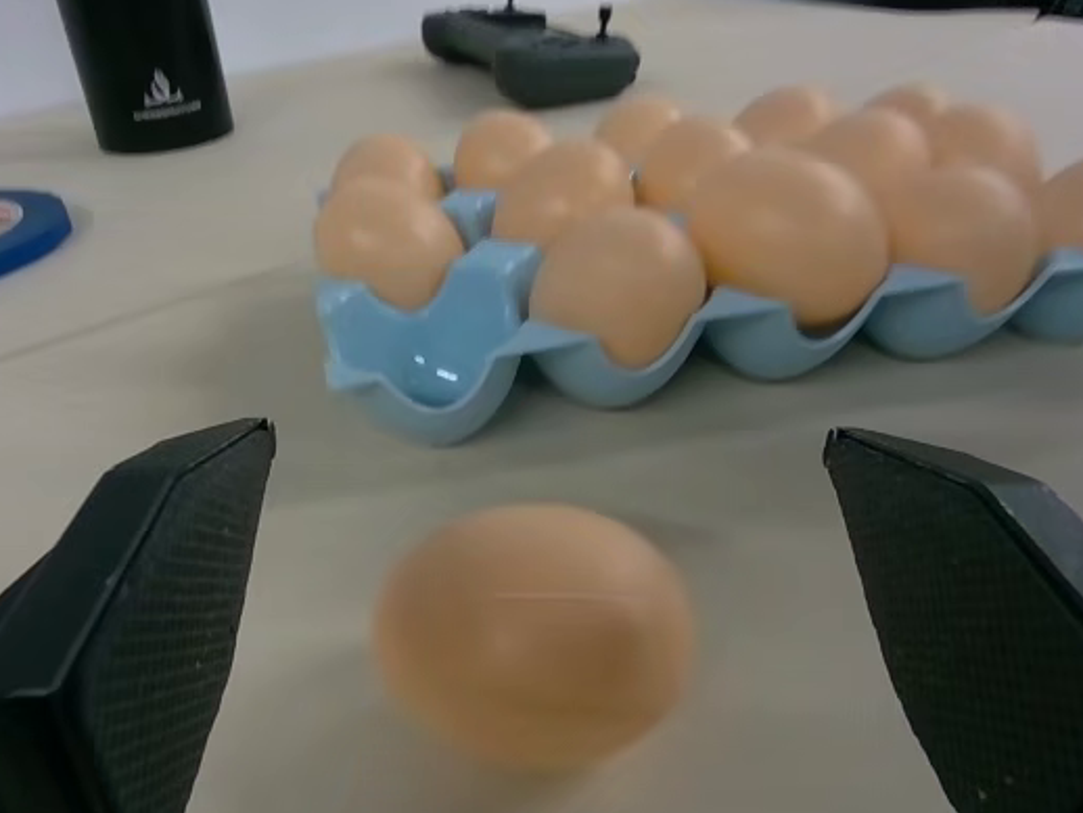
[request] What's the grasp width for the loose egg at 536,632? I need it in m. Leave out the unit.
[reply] 0.050
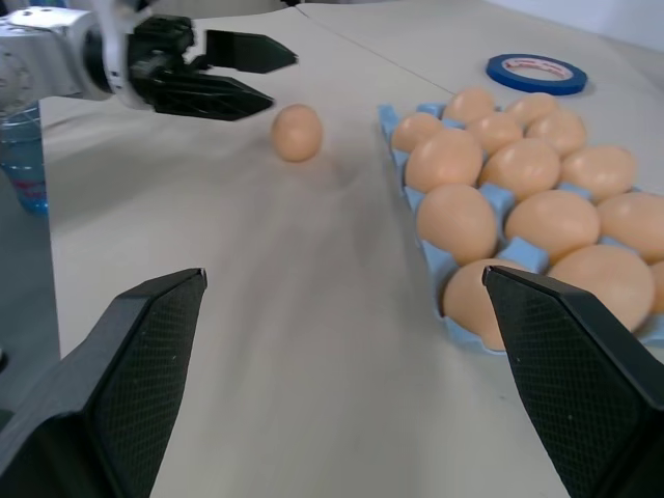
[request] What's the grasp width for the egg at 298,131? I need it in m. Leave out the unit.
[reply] 0.040
